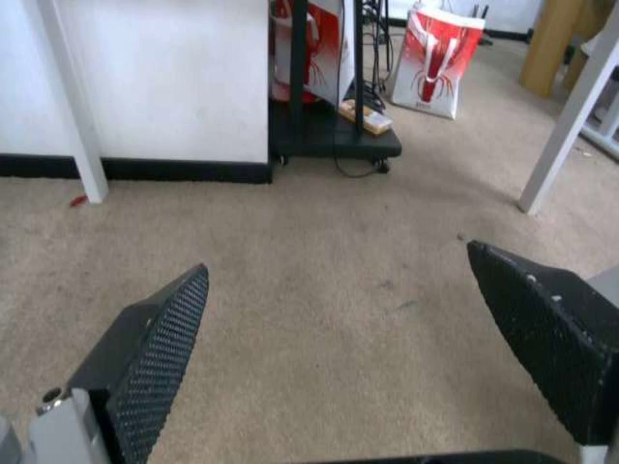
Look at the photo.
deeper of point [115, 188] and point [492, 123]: point [492, 123]
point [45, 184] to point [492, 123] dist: 1666 mm
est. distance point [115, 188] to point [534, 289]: 932 mm
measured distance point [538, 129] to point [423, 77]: 602 mm
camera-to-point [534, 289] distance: 86 mm
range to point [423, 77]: 1317 mm
